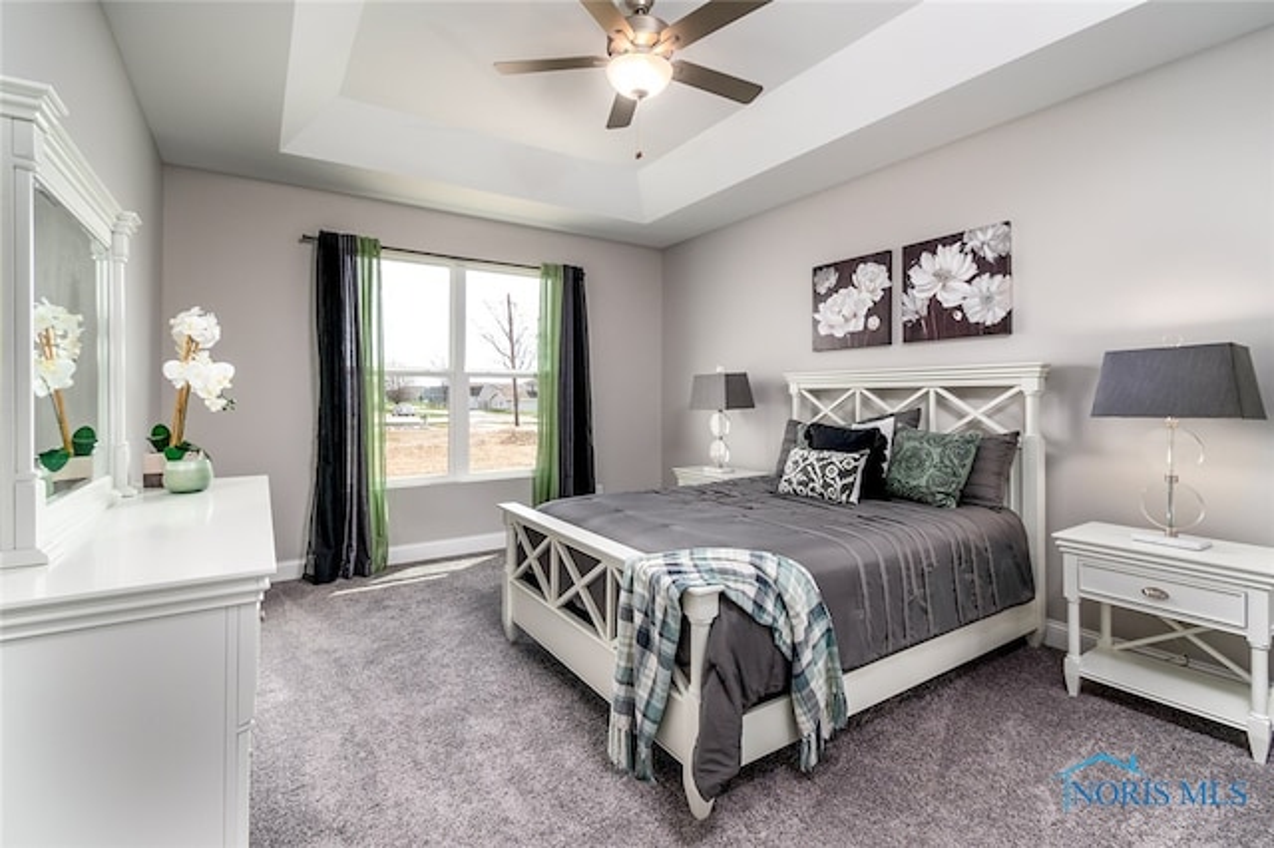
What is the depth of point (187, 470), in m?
2.182
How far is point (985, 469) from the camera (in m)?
2.832
